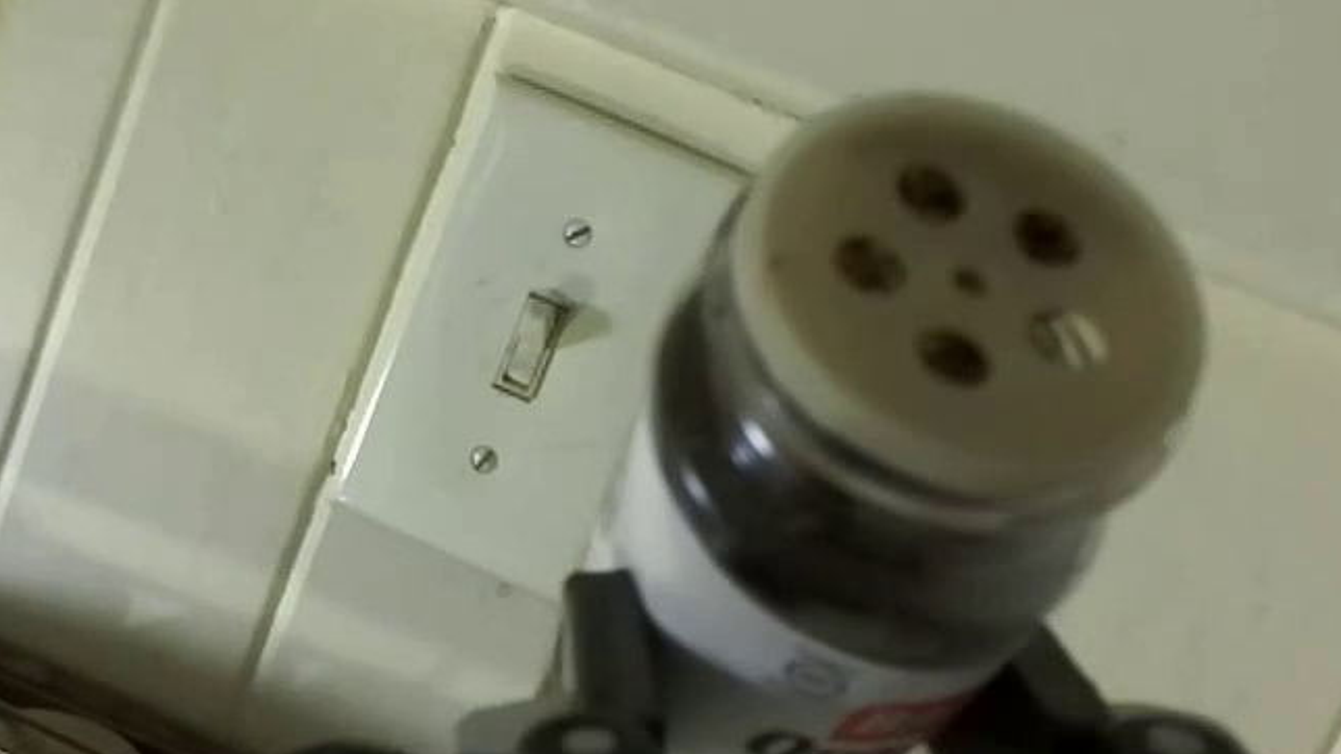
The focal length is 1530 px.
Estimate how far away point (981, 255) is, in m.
0.12
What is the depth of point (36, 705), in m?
0.37
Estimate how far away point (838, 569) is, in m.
0.13
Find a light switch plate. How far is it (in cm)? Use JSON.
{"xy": [584, 213], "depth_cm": 34.9}
